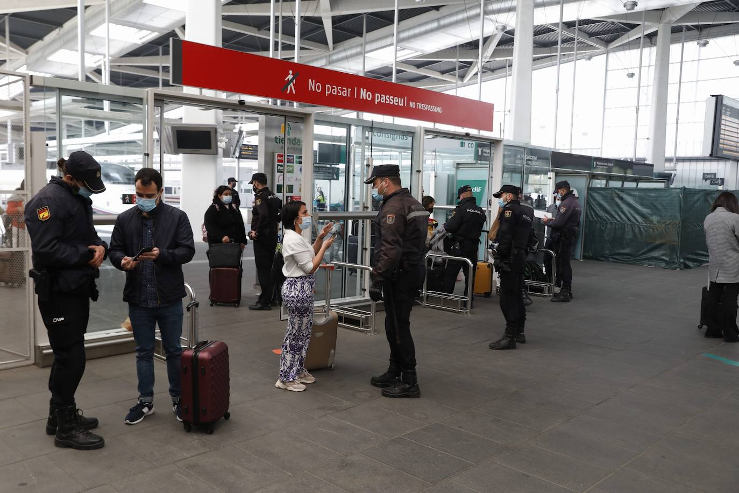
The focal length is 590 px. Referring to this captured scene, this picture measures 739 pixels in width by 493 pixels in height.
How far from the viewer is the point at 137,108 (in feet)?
19.2

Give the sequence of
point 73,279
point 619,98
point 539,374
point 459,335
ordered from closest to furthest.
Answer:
point 73,279 < point 539,374 < point 459,335 < point 619,98

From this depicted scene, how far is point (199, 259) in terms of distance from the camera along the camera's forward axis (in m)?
13.3

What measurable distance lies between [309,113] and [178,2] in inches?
372

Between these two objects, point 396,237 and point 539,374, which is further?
point 539,374

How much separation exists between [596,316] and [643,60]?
22884 millimetres

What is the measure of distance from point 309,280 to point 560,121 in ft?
88.2

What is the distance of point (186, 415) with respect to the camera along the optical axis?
3787 mm

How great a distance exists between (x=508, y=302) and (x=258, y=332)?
281 cm

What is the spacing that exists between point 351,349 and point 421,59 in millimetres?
21489

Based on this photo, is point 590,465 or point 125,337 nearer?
point 590,465

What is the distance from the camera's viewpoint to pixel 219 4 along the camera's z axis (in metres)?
12.7

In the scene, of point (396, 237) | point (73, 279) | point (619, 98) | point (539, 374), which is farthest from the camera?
point (619, 98)

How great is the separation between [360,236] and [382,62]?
54.5 feet

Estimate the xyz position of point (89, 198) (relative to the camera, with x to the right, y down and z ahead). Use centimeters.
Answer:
(-178, -31, 373)

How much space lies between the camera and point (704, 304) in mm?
7410

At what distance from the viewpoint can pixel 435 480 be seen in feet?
10.8

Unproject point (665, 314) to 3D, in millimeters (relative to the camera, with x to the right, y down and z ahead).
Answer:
(4309, 990, 8562)

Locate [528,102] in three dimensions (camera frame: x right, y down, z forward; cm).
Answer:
(438, -395, 1617)

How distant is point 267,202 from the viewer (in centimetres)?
786

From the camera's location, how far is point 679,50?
2733 centimetres

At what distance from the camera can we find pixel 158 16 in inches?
617

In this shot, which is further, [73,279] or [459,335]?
[459,335]
